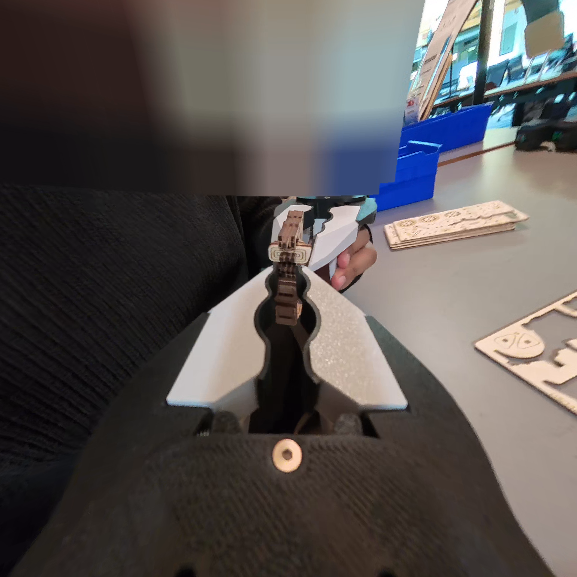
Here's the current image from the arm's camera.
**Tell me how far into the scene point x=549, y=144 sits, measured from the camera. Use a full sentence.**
From where the picture was taken, point x=549, y=144 is about 57.7 centimeters away.

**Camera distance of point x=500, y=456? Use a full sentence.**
Point x=500, y=456 has a depth from the camera of 15.1 centimeters.

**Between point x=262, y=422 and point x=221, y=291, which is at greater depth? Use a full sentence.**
When point x=262, y=422 and point x=221, y=291 are compared by camera distance, the farther is point x=221, y=291.

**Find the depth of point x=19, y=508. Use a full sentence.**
The distance from the camera to point x=19, y=508 is 14.6 centimeters.

